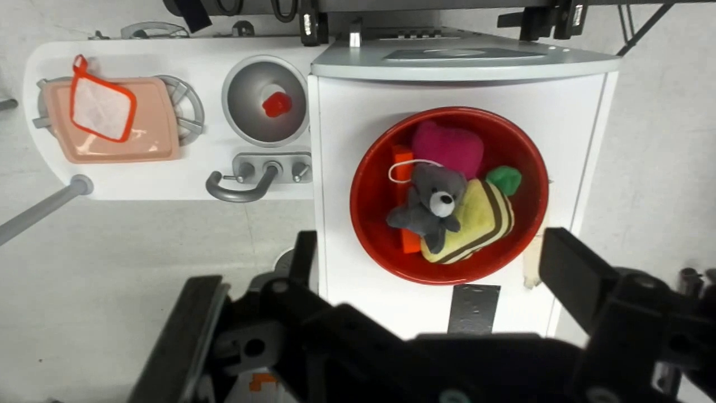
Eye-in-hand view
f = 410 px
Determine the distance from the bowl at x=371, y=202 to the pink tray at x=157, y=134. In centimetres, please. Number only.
54.0
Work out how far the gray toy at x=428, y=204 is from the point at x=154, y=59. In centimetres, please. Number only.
61.7
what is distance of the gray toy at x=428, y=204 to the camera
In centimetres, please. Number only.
31.0
